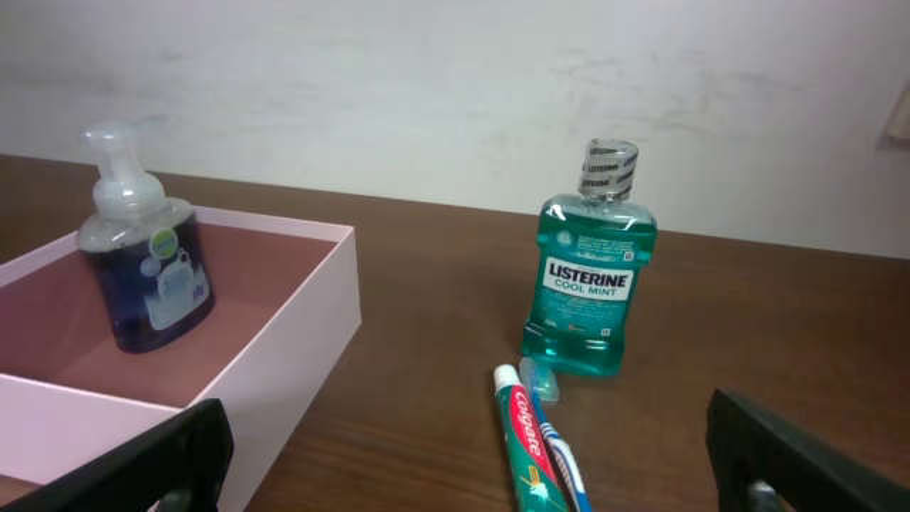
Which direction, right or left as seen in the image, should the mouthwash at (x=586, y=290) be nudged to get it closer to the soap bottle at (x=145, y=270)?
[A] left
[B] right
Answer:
[A]
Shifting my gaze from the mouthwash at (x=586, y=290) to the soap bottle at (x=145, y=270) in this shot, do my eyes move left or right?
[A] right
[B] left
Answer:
[B]
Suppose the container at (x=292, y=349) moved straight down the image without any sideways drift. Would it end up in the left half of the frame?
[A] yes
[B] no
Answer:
[A]
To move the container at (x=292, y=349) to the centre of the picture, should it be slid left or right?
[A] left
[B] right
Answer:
[B]
